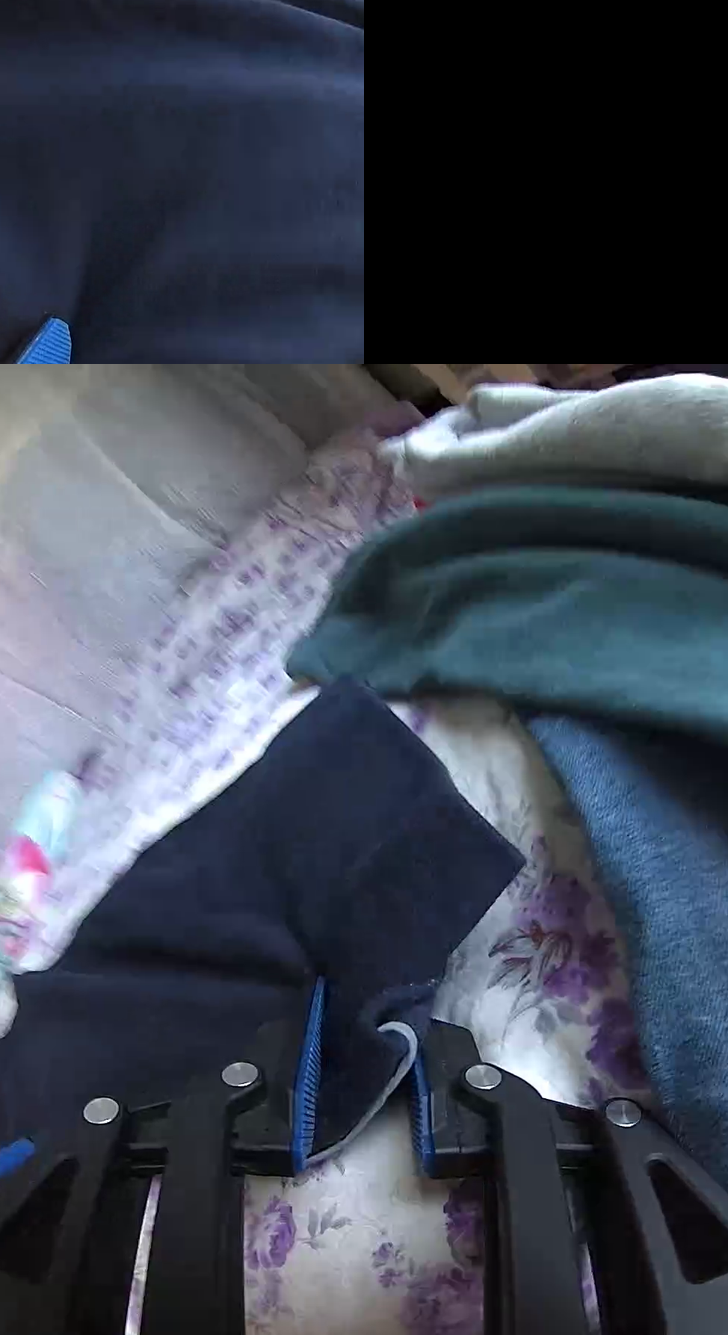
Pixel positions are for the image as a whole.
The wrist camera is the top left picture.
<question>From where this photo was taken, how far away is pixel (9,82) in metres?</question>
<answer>0.145</answer>
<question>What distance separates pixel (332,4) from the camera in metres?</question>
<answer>0.196</answer>
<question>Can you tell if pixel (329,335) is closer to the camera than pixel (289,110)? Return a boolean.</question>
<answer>true</answer>
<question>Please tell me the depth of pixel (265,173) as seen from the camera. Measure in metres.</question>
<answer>0.133</answer>
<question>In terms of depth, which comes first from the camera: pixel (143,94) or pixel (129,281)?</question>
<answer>pixel (129,281)</answer>
